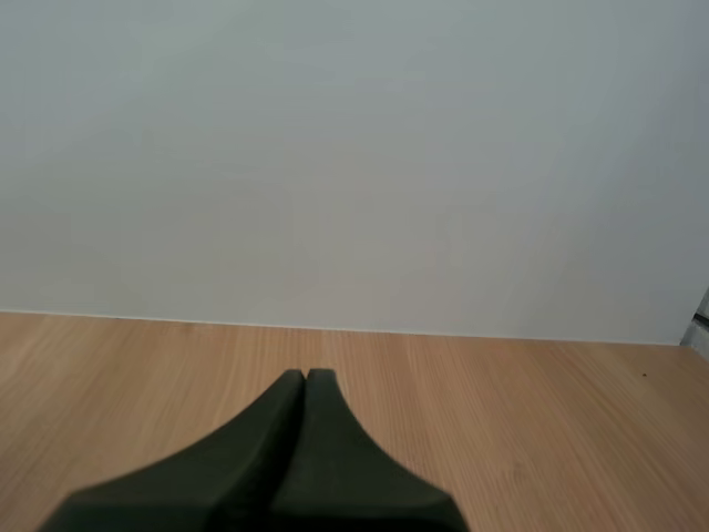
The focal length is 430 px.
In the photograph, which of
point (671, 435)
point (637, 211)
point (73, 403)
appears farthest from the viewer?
point (637, 211)

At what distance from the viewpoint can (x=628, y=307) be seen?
0.456 metres

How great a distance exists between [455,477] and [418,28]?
327mm

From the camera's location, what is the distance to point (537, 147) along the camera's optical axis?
0.369 meters

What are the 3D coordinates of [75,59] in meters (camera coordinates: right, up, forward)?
(-0.209, 0.157, 0.316)

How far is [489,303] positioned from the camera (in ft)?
1.453

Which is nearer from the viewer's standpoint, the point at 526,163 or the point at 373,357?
the point at 526,163

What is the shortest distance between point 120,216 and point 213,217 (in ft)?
0.264

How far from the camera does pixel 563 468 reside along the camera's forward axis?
12.35 inches

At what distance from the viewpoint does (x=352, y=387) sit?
36.9cm

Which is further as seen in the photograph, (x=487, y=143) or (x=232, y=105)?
(x=487, y=143)

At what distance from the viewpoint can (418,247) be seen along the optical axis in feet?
1.339

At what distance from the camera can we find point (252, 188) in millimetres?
371

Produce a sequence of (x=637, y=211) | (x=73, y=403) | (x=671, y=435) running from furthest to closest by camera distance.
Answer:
(x=637, y=211) → (x=671, y=435) → (x=73, y=403)

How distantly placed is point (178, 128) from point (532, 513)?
0.381 m

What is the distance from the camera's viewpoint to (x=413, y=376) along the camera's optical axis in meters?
0.392

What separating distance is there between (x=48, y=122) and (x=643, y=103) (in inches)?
19.08

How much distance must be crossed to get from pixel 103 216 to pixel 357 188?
0.224m

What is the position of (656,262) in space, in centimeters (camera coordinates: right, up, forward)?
(30.3, 0.8, 43.1)

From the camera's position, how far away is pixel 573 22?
1.067ft

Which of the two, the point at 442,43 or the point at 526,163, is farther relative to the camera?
the point at 526,163

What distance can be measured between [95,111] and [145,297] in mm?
171

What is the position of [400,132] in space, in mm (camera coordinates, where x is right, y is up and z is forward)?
(36, 115, 356)
